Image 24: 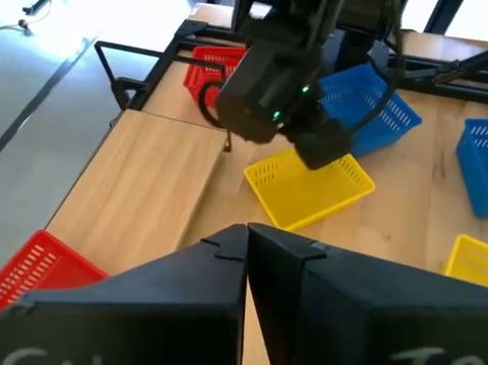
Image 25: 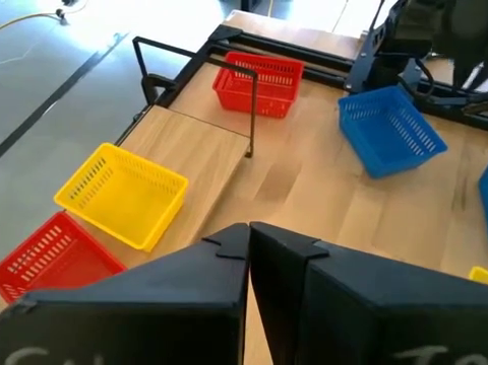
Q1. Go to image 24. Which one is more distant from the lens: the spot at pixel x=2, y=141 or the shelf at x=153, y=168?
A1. Ranking the spot at pixel x=2, y=141 and the shelf at x=153, y=168 by depth, the farther comes out as the spot at pixel x=2, y=141.

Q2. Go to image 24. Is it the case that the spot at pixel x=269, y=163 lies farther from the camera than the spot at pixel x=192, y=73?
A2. no

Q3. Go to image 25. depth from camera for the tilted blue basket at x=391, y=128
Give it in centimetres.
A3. The camera is separated from the tilted blue basket at x=391, y=128 by 62.7 centimetres.

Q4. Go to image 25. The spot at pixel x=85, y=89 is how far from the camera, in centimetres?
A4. The spot at pixel x=85, y=89 has a depth from the camera of 197.1 centimetres.

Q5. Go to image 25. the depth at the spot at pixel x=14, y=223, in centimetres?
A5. Looking through the camera, the spot at pixel x=14, y=223 is about 145.2 centimetres away.

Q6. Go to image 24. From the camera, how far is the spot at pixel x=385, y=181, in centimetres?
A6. From where the picture was taken, the spot at pixel x=385, y=181 is about 54.8 centimetres away.

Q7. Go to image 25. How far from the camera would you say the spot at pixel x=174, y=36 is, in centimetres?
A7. In camera coordinates, the spot at pixel x=174, y=36 has a depth of 227.7 centimetres.

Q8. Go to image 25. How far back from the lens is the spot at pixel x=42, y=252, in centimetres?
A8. Looking through the camera, the spot at pixel x=42, y=252 is about 40.7 centimetres away.

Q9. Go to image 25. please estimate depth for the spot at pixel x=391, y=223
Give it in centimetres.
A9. The camera is separated from the spot at pixel x=391, y=223 by 52.9 centimetres.

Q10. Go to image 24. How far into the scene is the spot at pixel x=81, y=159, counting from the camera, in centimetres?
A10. The distance between the lens and the spot at pixel x=81, y=159 is 166.0 centimetres.

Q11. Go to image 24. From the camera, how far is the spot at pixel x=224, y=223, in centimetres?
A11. The image puts the spot at pixel x=224, y=223 at a depth of 51.4 centimetres.

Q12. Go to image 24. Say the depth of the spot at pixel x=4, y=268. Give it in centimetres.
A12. The z-distance from the camera to the spot at pixel x=4, y=268 is 37.2 centimetres.

